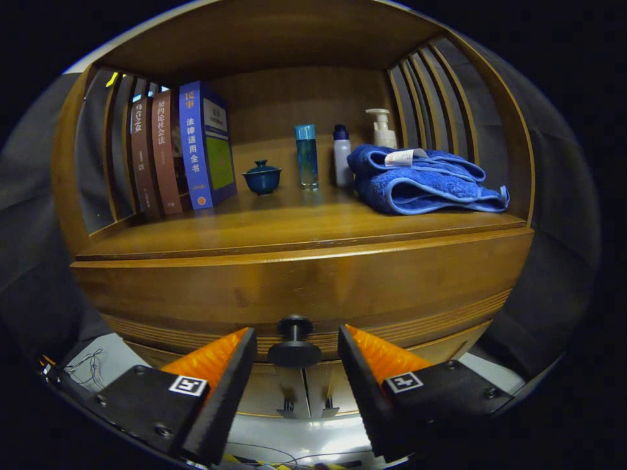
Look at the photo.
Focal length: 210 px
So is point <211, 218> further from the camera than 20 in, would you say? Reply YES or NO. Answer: NO.
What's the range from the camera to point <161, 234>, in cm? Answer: 19.1 cm.
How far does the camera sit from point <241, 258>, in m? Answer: 0.134 m.
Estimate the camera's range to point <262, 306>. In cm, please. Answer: 13.8 cm.
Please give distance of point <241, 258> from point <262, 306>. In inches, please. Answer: 1.6 in.
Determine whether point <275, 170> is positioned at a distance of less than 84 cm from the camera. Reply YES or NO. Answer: YES.
